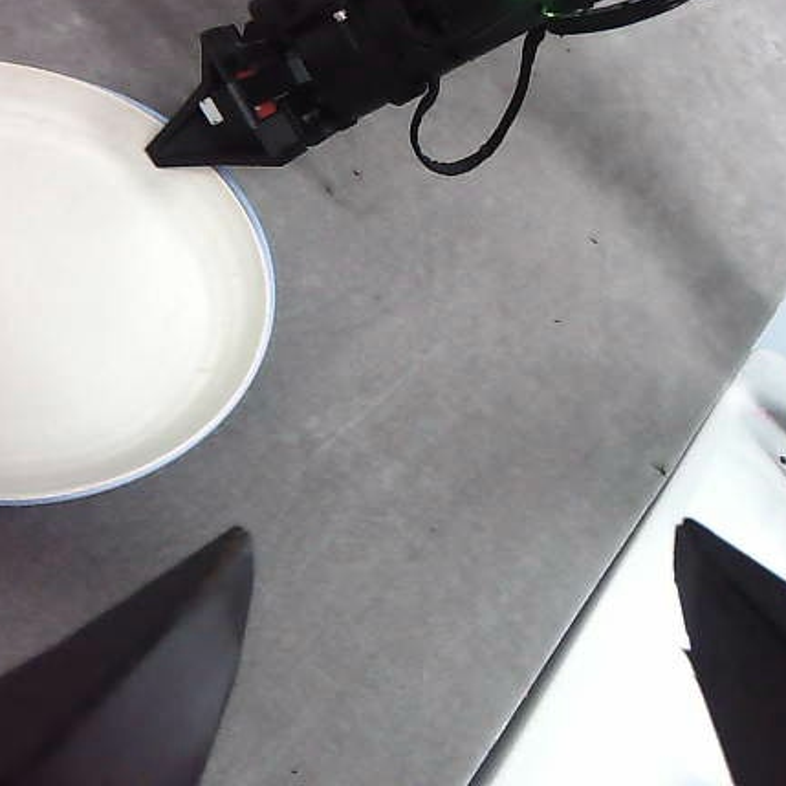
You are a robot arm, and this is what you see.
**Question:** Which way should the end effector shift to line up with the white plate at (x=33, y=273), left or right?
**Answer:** left

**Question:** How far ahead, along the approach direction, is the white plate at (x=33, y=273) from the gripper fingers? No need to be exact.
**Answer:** 9 in

